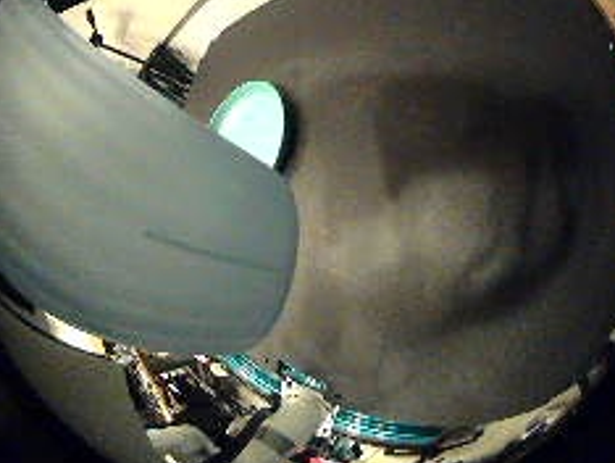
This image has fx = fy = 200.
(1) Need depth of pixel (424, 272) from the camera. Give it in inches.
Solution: Its depth is about 8.2 inches.
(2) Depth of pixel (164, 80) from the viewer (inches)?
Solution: Around 24.7 inches.
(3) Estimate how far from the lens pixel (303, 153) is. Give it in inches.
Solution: 11.1 inches from the camera.
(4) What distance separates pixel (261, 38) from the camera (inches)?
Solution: Roughly 13.1 inches from the viewpoint.
